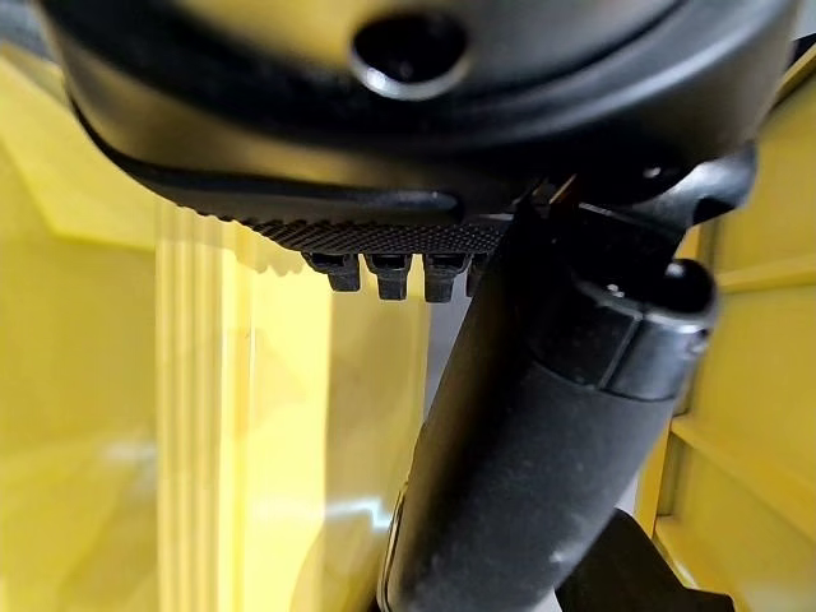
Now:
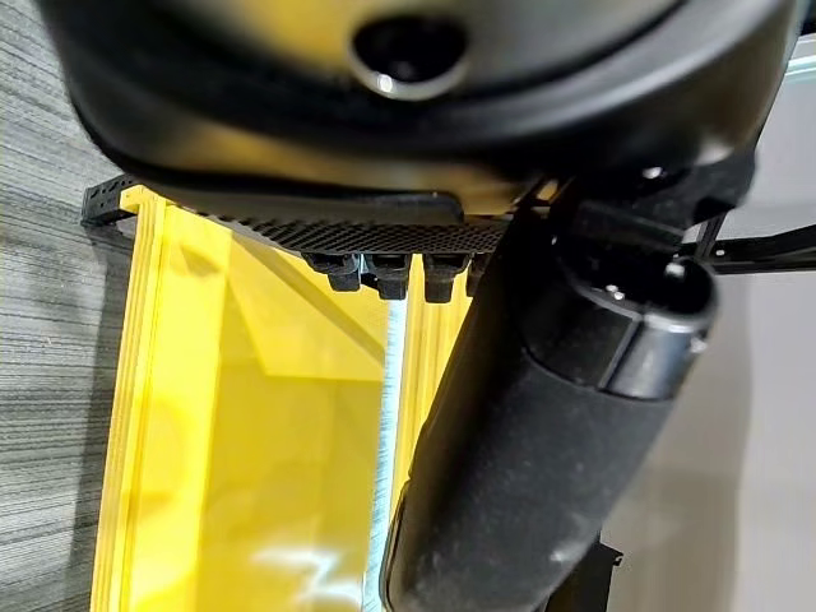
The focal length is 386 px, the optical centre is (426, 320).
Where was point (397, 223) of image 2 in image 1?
on the gripper
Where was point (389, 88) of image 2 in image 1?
moved
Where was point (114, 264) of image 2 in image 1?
out of view
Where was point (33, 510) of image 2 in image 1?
out of view
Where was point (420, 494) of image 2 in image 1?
on the gripper
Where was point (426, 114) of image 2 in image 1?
on the gripper
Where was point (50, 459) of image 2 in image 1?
out of view
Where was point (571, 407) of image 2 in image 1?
on the gripper
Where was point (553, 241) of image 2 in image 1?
on the gripper
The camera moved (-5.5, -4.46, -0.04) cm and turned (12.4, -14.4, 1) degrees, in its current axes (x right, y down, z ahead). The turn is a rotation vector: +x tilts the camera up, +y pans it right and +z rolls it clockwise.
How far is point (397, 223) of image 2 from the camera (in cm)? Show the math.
Match in image 1: it moves with the camera, so can't triangulate
Estimated depth ≈ 7.0 cm
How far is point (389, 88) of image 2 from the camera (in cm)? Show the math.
Match in image 1: it moved, so can't triangulate
Estimated depth ≈ 4.9 cm
